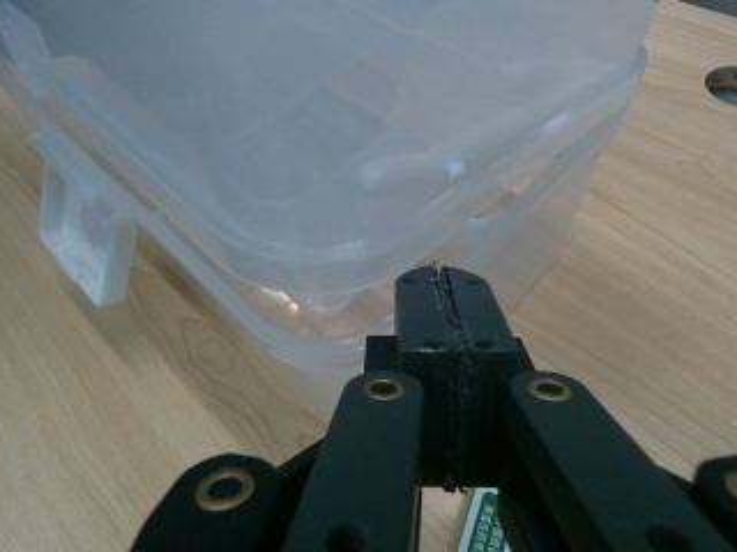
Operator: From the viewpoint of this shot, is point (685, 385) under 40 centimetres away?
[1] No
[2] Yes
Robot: 2
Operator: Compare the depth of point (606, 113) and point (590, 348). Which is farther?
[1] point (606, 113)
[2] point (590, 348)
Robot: 2
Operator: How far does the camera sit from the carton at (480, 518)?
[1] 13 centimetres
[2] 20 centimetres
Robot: 2
